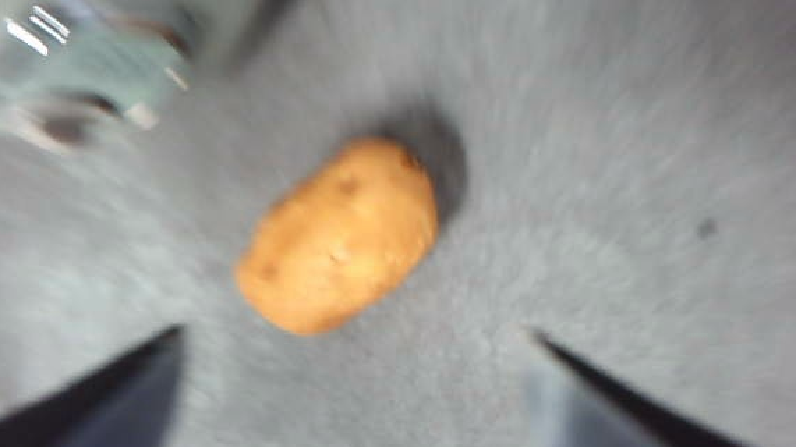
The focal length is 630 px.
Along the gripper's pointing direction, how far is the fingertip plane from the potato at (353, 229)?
101 mm

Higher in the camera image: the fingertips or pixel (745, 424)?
the fingertips

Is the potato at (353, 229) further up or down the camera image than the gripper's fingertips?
up

